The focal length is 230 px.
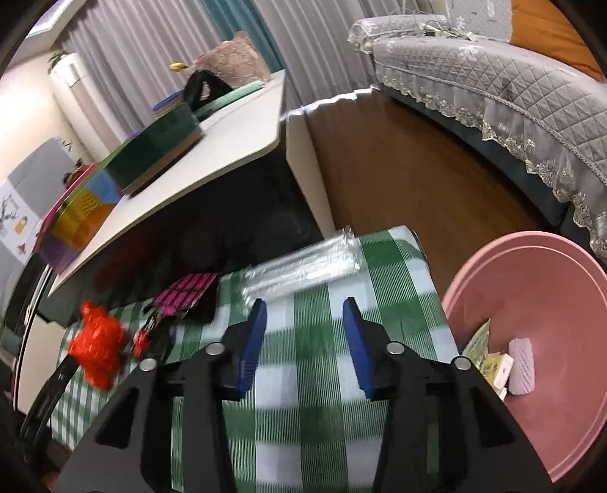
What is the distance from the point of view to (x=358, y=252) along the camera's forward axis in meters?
0.175

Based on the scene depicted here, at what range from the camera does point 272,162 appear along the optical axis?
0.144 meters

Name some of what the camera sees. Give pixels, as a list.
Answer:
- pale ribbed roll (522, 366)

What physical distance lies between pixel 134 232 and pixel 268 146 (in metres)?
0.145

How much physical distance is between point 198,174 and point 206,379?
0.473ft

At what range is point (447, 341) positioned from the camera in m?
0.113

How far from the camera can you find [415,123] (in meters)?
0.913

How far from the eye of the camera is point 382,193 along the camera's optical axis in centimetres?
68.8

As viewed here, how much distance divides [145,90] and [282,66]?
119.2 centimetres

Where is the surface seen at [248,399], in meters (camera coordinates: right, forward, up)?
(-0.038, 0.135, -0.105)

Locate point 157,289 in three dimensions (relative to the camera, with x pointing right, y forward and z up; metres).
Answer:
(-0.173, 0.235, -0.048)

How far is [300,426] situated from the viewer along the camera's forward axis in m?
0.113

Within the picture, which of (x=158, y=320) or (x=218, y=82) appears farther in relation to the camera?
(x=218, y=82)

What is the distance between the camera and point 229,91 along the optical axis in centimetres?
46.7

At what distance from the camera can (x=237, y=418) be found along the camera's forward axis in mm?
127

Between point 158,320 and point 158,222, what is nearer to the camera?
point 158,222

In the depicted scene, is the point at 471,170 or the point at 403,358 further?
the point at 471,170

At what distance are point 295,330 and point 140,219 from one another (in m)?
0.157
